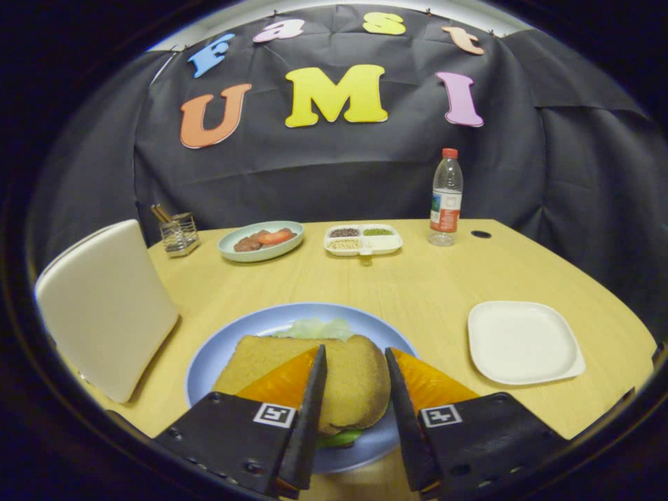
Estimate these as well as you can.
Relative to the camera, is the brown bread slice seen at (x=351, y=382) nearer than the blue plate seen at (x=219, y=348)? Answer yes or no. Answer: Yes.
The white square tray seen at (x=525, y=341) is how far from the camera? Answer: 162 millimetres.
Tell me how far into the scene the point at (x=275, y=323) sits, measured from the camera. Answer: 235 millimetres.
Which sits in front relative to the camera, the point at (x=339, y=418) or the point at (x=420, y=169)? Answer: The point at (x=339, y=418).
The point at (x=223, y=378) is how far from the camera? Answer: 119 millimetres.
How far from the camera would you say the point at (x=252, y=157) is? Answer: 695 millimetres.
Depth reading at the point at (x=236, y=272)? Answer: 395 millimetres.
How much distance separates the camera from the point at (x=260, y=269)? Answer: 403 millimetres.
